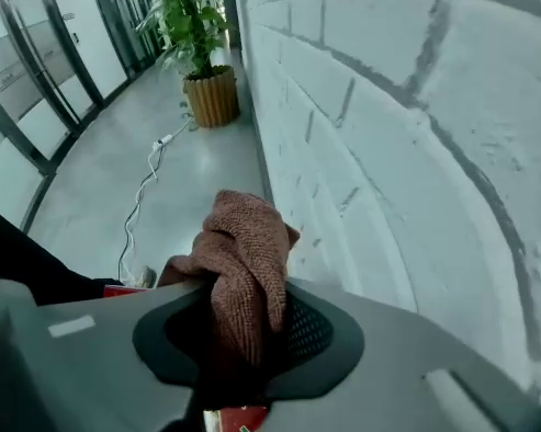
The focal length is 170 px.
### Which is at a greater distance from the camera, the point at x=235, y=137 or the cloth near x=241, y=252? Tell me briefly.
The point at x=235, y=137 lies farther out.

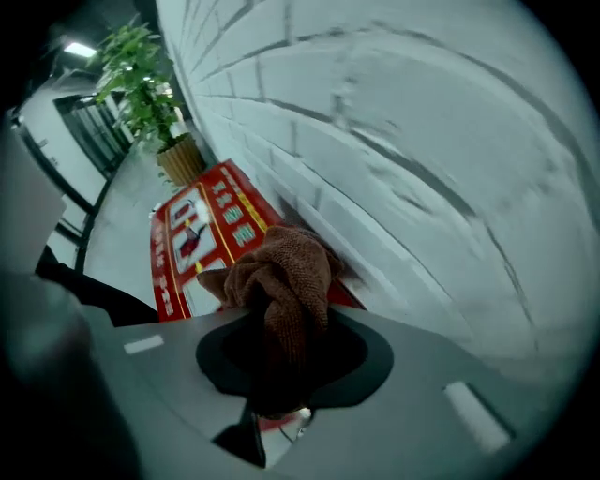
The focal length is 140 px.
### Which is at a greater distance from the camera, the point at x=270, y=124 or the cloth near x=280, y=273? Tell me briefly.
The point at x=270, y=124 lies farther out.

